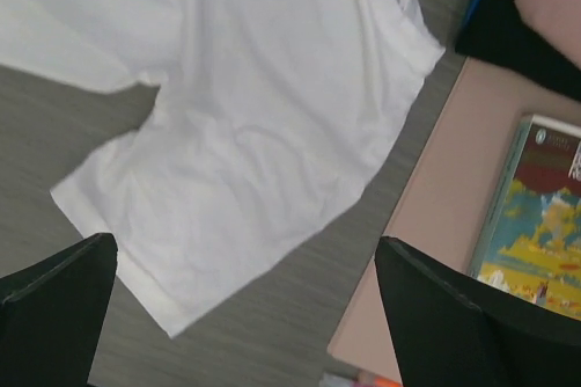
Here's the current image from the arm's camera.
lateral offset of the dark cloth at pixel <495, 36> from the gripper fingers, in millimeters?

right by 193

lateral offset of the book at pixel <549, 239> from the gripper fingers, in millimeters?

right by 256

lateral offset of the white cloth at pixel <292, 71> from the gripper fingers, in millimeters?

right by 34

What is the remaining forward travel for the fingers to reach the white cloth at pixel <292, 71>, in millimeters?

220

Along the approach vector, what's the offset from the TCP to the book at pixel <549, 239>, in millimeters?

130

